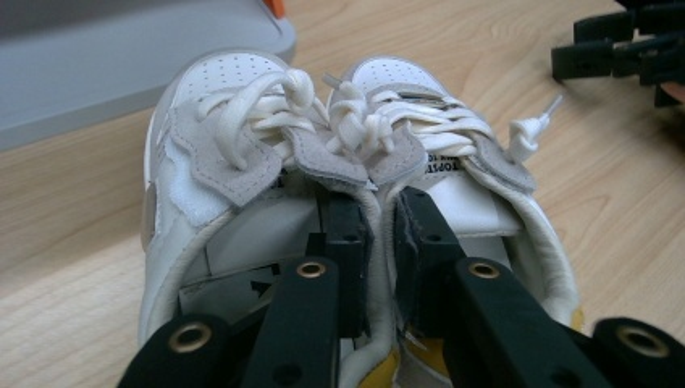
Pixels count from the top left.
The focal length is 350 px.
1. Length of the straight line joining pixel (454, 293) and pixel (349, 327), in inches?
Approximately 0.9 in
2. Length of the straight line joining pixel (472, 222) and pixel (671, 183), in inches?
Approximately 9.4 in
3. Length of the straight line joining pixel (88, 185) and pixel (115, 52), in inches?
Approximately 3.4 in
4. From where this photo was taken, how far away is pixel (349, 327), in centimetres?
Approximately 7.6 cm
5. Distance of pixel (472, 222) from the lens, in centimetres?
Approximately 10.0 cm
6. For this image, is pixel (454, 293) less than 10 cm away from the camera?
Yes
